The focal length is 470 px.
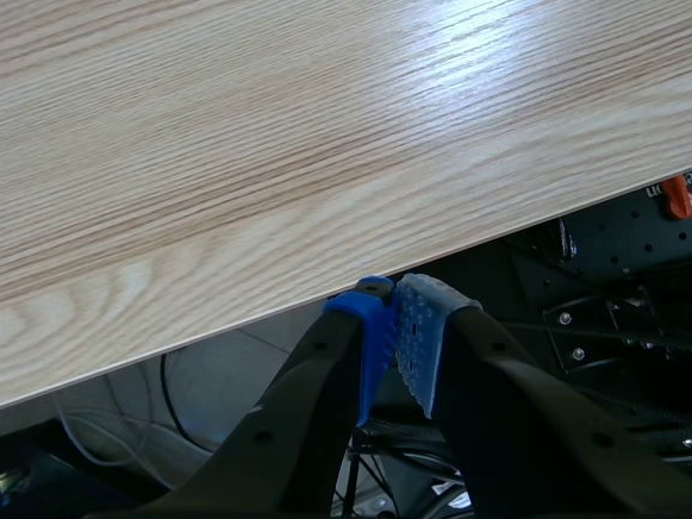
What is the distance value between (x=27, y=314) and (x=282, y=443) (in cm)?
15.2

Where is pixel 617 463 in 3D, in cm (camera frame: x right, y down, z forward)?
(3.6, 2.7, 6.0)

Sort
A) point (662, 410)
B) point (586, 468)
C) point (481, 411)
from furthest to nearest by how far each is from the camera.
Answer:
point (662, 410), point (481, 411), point (586, 468)

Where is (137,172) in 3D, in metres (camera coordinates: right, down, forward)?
(-0.078, -0.033, 0.178)

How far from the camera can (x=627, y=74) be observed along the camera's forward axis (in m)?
0.172

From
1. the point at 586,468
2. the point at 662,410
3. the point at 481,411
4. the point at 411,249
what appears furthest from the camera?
the point at 662,410

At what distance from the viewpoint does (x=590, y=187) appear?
0.168 meters

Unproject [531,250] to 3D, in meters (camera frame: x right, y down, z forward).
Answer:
(0.150, -0.007, 0.375)

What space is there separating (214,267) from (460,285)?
0.256 metres

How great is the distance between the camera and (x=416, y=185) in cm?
17.2

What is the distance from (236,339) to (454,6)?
2.483 ft

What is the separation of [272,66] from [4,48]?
10.6cm

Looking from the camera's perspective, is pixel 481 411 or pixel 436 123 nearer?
pixel 481 411

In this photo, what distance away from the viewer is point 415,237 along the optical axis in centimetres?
16.9

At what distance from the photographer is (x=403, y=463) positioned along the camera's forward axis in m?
0.346

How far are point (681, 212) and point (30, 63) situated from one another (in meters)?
0.431

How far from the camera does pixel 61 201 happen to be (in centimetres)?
17.9

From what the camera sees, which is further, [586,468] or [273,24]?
[273,24]

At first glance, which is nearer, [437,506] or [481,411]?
[481,411]

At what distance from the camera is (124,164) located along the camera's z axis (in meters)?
0.179

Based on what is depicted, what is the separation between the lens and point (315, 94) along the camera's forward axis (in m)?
0.178

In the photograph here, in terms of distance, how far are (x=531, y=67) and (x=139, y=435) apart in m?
0.885

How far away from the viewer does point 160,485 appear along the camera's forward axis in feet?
2.665
